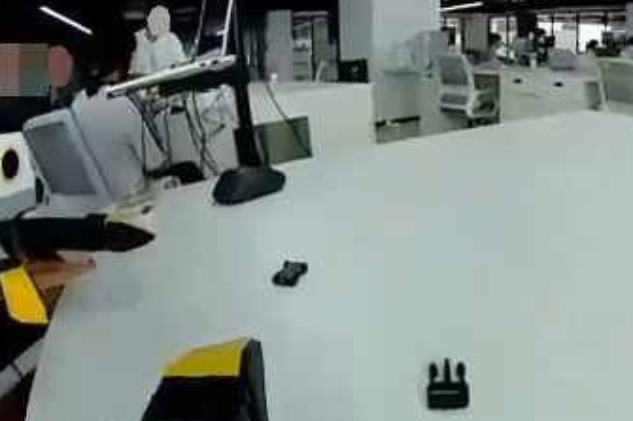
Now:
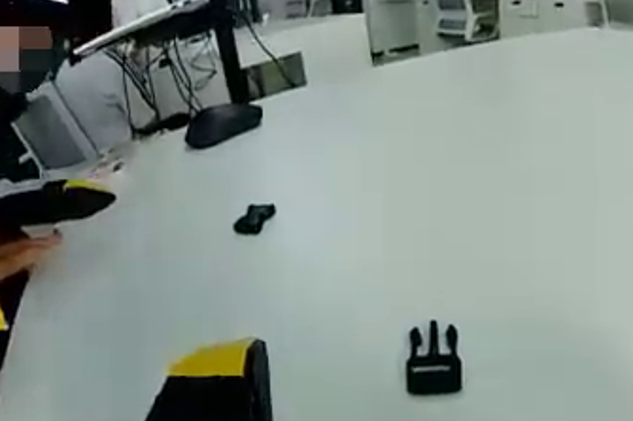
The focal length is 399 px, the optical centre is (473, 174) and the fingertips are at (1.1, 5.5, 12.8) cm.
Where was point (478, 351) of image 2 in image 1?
[487, 382]
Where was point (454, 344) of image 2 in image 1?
[462, 375]
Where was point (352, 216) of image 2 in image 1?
[374, 276]
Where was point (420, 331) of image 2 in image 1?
[436, 365]
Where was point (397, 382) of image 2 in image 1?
[417, 404]
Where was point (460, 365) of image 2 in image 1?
[467, 391]
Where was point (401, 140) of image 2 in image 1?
[414, 216]
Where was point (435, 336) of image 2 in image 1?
[448, 370]
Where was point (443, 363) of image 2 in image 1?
[454, 388]
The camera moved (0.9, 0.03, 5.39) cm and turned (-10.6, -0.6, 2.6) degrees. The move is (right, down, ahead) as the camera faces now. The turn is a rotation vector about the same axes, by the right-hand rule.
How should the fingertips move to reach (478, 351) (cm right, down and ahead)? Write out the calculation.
Same point in image 1: (487, 382)
Lens distortion: too large to triangulate
Estimated depth ≈ 15.2 cm
Right of the camera ≈ 0.2 cm
Down from the camera ≈ 7.2 cm
Offset = (right, down, depth) - fingertips = (0.2, 7.2, 15.2) - (1.1, 5.5, 12.8) = (-0.9, 1.7, 2.4) cm
Would the fingertips close on that exact spot? no
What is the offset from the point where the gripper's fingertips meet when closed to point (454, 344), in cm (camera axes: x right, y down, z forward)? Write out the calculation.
Same point in image 1: (462, 375)
Lens distortion: too large to triangulate
Estimated depth ≈ 14.9 cm
Right of the camera ≈ -0.7 cm
Down from the camera ≈ 6.8 cm
Offset = (right, down, depth) - fingertips = (-0.7, 6.8, 14.9) - (1.1, 5.5, 12.8) = (-1.8, 1.3, 2.1) cm
Would the fingertips close on that exact spot? no
